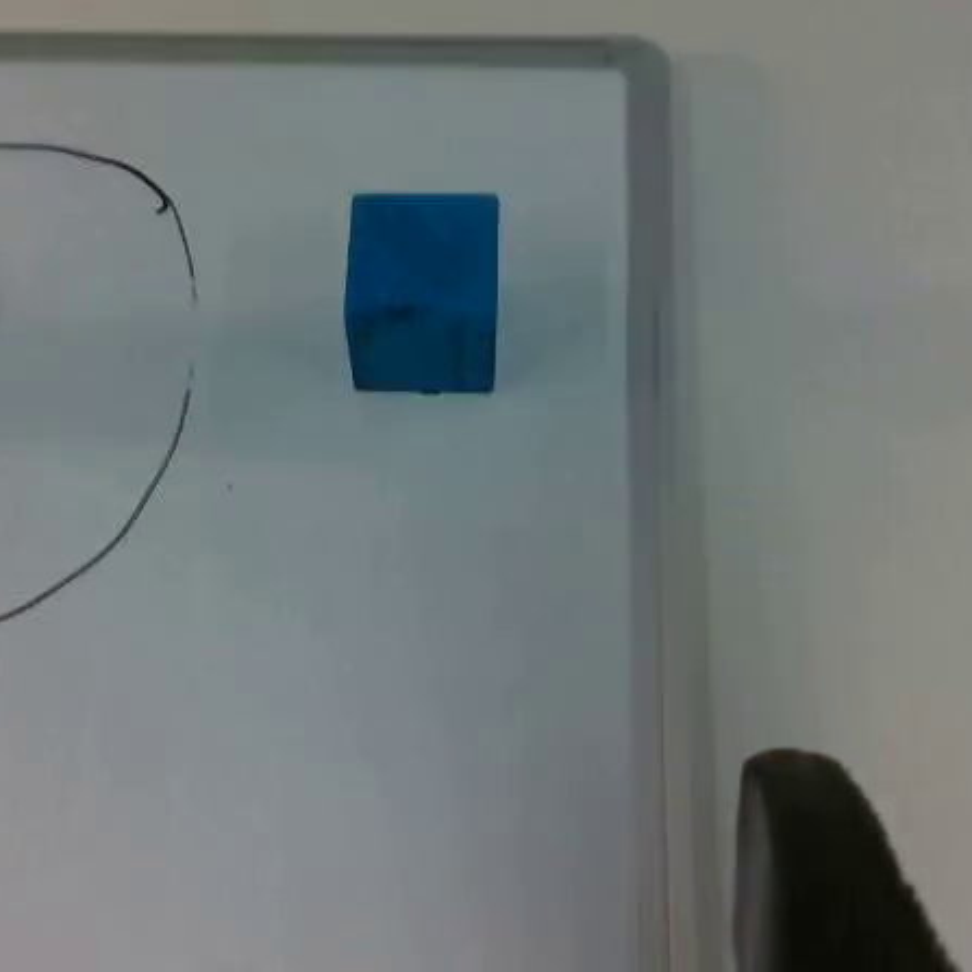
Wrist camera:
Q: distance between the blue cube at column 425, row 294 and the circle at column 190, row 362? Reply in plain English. The real-world distance between the blue cube at column 425, row 294 and the circle at column 190, row 362 is approximately 101 millimeters.
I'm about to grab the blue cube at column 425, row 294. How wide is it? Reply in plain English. From the image, the width of the blue cube at column 425, row 294 is estimated at 48 millimeters.
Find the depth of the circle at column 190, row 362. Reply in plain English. The depth of the circle at column 190, row 362 is 470 millimeters.
